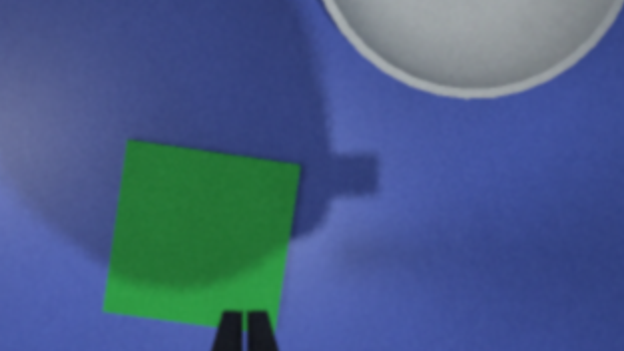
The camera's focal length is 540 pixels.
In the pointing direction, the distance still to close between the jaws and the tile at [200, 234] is 6.0 centimetres.
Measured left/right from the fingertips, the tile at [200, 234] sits 1.7 centimetres left.
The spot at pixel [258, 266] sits 6.0 centimetres from the gripper's fingertips.
